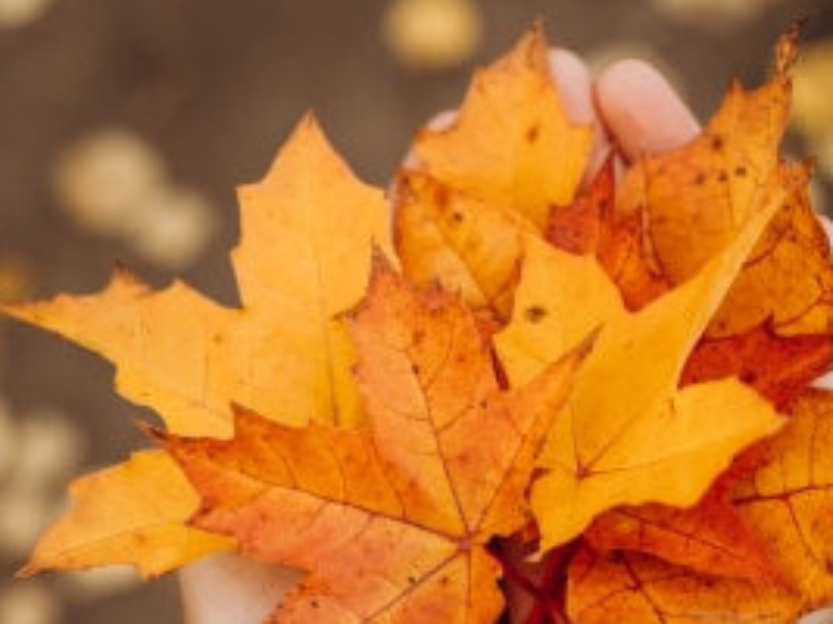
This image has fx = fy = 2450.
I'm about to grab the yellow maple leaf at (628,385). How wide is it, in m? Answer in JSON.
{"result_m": 0.065}
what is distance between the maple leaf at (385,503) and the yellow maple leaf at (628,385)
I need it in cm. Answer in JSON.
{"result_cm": 6.6}
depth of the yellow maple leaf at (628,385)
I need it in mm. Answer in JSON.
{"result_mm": 592}
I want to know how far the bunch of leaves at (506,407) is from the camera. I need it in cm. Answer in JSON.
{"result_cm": 58.7}
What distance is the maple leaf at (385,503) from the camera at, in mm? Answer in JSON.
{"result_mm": 600}
